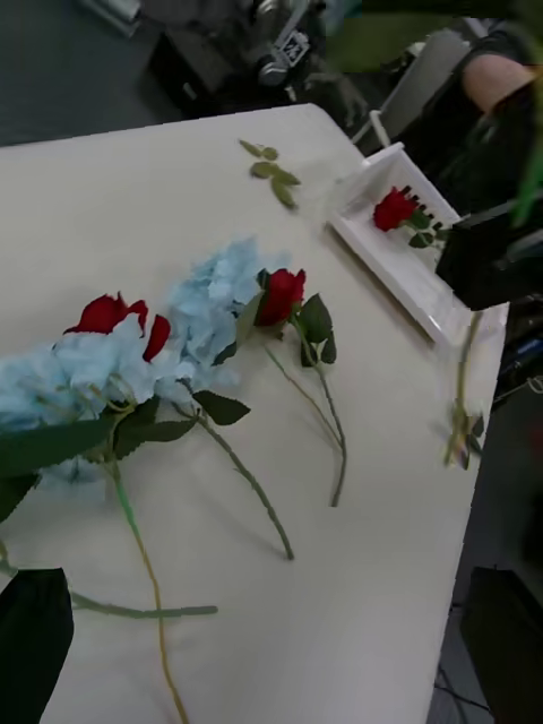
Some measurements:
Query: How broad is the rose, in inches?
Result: 3.1 inches
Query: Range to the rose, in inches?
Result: 33.1 inches
